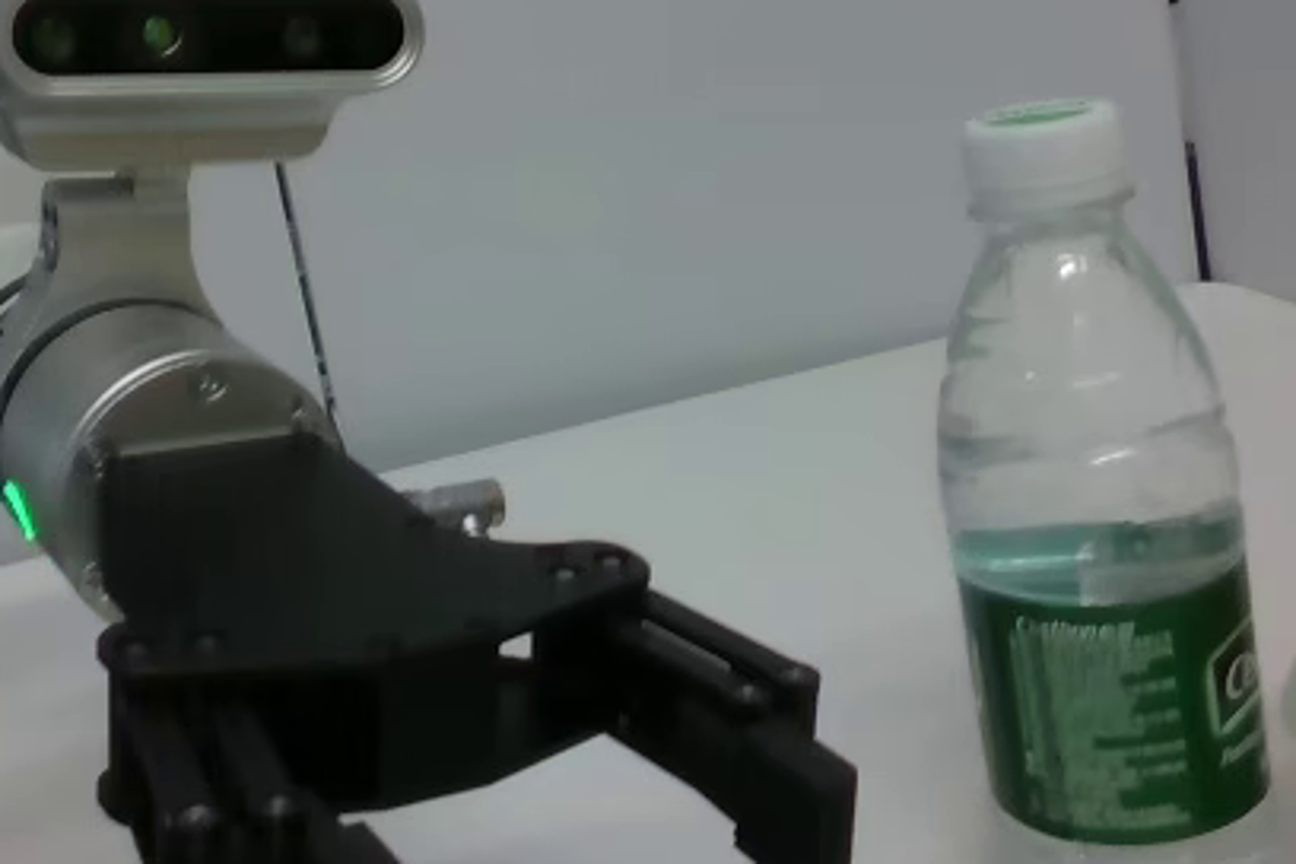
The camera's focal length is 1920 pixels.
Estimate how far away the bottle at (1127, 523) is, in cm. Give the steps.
True size ≈ 5.8 cm
Edge pixels: (951, 551), (1240, 506)
Apparent size = √((1240 − 951)² + (551 − 506)²) = 292 px
Distance = focal length × true size ÷ apparent size = 1920 × 5.8 ÷ 292 = 38.1 cm
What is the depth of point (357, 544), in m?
0.308
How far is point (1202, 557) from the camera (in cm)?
38.6
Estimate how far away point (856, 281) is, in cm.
85.8
